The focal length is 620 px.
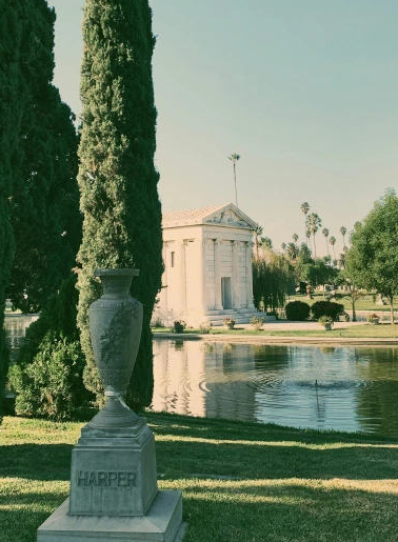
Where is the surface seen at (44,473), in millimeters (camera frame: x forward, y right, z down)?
(7216, -1766, 2314)

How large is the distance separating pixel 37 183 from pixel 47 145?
93 centimetres

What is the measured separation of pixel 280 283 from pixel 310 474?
172 ft

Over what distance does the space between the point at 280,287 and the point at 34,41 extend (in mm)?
47306

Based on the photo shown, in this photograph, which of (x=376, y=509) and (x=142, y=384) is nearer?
(x=376, y=509)

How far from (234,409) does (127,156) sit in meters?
6.87

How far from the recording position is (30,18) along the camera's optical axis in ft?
44.7

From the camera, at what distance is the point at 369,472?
7.74 meters

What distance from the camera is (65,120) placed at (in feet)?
50.1

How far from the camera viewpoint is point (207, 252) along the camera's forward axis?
181 feet

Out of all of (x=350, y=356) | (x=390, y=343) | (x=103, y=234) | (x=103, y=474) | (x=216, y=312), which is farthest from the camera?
(x=216, y=312)

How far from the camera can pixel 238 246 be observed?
59.0 metres

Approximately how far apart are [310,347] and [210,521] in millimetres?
26095

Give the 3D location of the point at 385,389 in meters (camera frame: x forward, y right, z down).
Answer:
(16.99, 5.10, 3.24)

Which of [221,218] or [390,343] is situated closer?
[390,343]

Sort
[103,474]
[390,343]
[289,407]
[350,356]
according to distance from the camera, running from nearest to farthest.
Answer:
[103,474] < [289,407] < [350,356] < [390,343]

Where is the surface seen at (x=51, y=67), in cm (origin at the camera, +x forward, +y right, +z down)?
(1475, -352, -484)

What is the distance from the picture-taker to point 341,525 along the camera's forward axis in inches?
209

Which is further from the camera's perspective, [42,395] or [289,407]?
[289,407]

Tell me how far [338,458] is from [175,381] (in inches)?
457

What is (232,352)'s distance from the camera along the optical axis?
29834 millimetres

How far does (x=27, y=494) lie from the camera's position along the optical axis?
6.15 metres

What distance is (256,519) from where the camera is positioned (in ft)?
17.9
